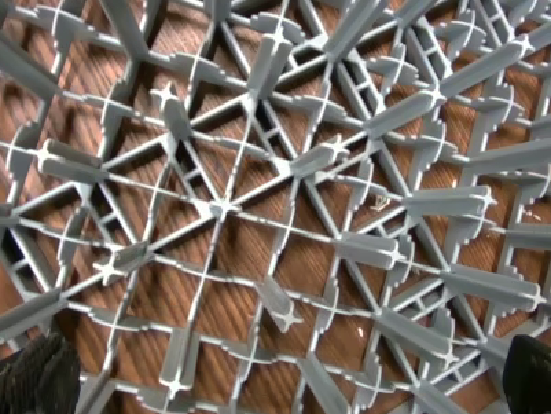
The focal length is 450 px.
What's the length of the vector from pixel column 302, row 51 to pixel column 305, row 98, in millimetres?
The distance is about 38 millimetres.
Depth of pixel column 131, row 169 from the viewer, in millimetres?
Its depth is about 268 millimetres.
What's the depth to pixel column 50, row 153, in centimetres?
Maybe 21.7 centimetres.
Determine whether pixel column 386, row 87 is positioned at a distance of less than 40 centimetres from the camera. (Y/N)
Y
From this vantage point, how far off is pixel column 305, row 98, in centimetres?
I'd say 25.7 centimetres.
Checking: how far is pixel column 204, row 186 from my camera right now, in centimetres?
About 27.1 centimetres from the camera.
